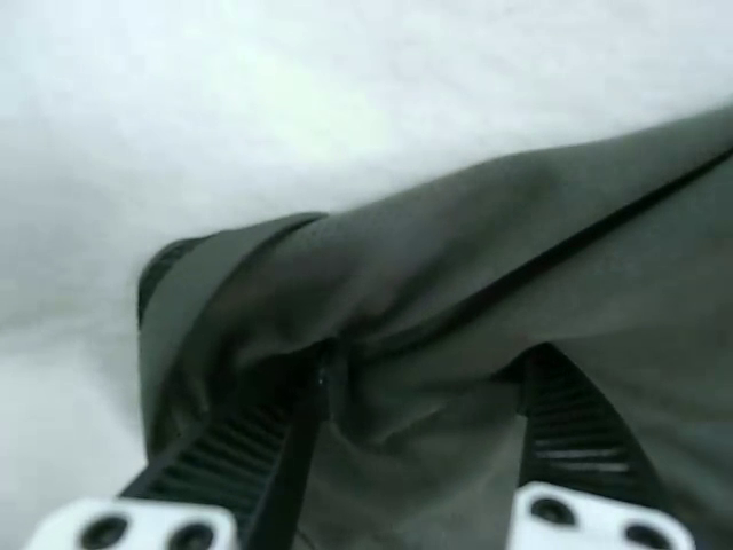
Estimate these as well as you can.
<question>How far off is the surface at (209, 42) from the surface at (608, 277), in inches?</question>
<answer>Looks like 3.4 in.</answer>
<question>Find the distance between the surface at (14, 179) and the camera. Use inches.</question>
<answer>Roughly 3.7 in from the viewpoint.</answer>
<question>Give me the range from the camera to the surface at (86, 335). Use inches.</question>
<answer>Roughly 4.4 in from the viewpoint.</answer>
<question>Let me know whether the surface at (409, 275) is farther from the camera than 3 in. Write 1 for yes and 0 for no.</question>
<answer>1</answer>
